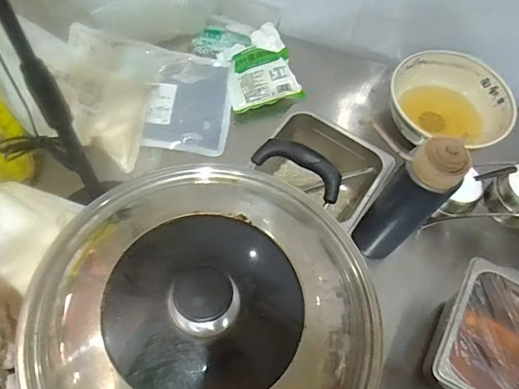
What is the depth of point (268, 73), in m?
0.731
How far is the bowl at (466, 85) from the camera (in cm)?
71.5
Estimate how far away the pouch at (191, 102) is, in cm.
72.3
